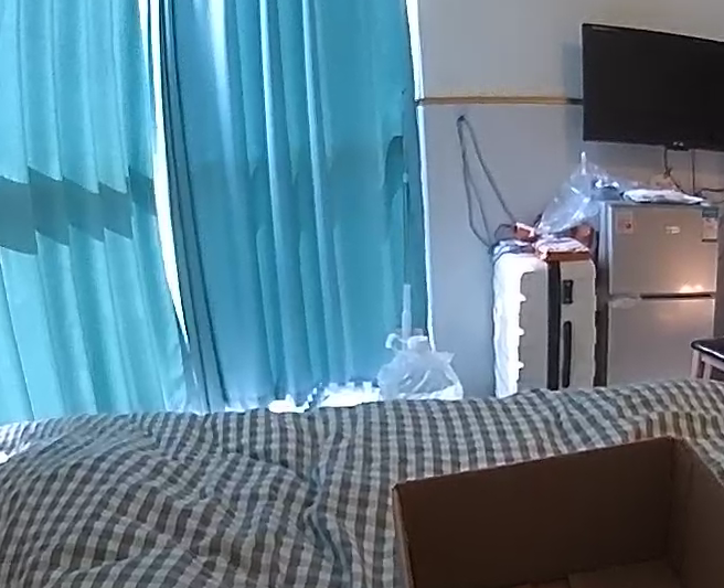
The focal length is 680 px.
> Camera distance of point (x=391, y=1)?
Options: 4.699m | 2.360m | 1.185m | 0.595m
2.360m
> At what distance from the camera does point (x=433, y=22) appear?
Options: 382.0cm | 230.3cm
230.3cm
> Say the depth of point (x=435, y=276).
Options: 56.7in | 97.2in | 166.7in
97.2in
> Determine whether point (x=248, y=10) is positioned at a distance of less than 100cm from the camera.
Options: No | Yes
No
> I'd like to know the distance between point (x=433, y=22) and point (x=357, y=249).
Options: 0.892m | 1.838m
0.892m
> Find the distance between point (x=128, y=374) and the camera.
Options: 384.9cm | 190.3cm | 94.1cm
190.3cm
